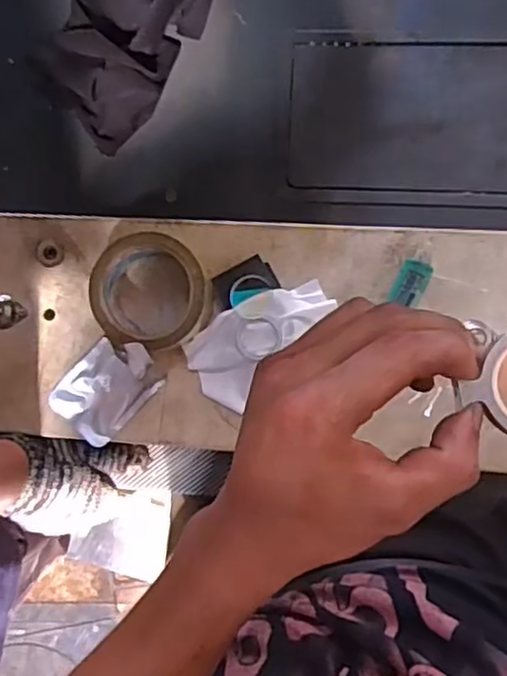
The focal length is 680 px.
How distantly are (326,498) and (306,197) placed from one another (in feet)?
1.361

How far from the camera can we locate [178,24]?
0.647 m

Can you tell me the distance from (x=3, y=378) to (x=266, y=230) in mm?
286

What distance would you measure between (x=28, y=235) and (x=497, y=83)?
45.4 cm

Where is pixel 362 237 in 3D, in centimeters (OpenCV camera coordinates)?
(9.6, -8.9, 60.5)

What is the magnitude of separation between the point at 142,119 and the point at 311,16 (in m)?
0.184

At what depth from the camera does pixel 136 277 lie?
626 mm

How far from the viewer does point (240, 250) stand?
0.618 metres

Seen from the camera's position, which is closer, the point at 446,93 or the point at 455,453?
the point at 455,453

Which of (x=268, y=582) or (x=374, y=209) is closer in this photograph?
(x=268, y=582)

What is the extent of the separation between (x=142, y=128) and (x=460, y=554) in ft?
1.520

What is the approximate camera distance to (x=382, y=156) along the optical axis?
2.070 ft

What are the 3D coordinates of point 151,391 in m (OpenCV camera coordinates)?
(-0.094, 0.049, 0.620)

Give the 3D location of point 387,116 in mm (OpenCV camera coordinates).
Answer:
(124, -206, 635)

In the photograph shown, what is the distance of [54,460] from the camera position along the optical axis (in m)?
0.627

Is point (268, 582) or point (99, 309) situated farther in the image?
point (99, 309)

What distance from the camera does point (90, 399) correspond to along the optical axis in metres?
0.623

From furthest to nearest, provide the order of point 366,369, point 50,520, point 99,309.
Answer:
point 50,520 > point 99,309 > point 366,369

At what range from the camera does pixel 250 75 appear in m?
0.640

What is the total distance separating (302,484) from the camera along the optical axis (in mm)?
255

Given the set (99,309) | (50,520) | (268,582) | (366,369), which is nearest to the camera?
(366,369)

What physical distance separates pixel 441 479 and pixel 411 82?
1.577 feet

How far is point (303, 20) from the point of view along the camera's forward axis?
63.9cm
